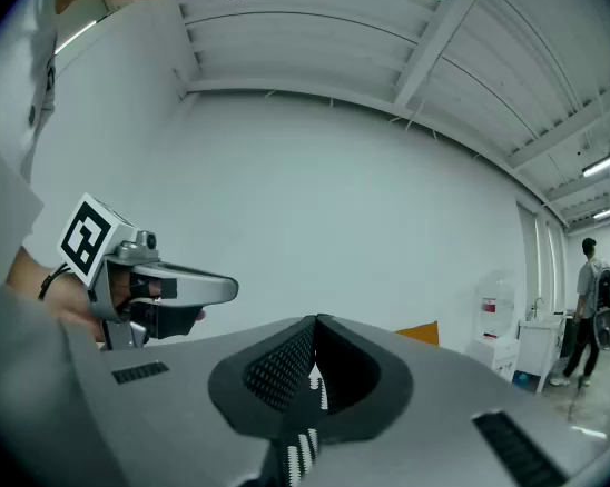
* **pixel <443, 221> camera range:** 114 centimetres.
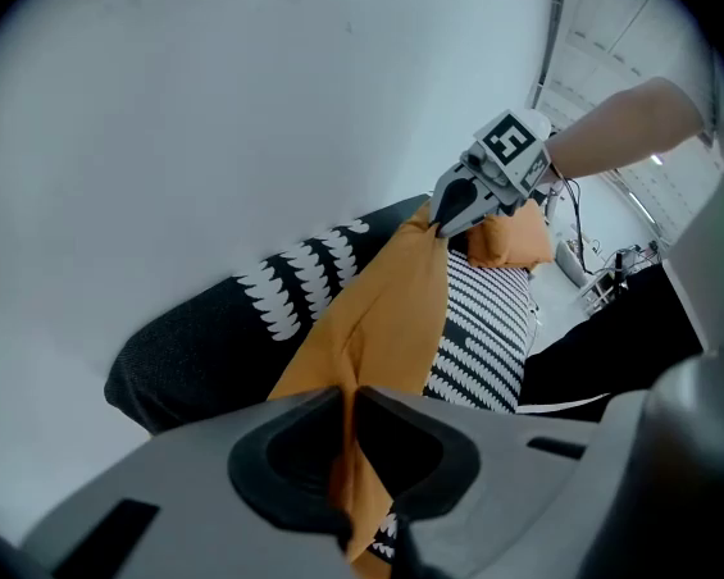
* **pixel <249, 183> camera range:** 16 centimetres.
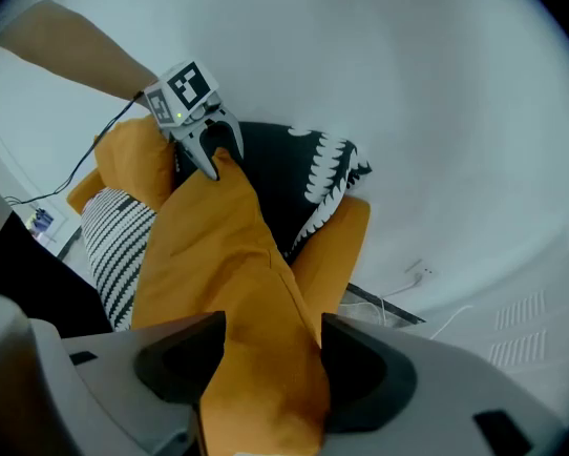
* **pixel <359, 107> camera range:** 23 centimetres.
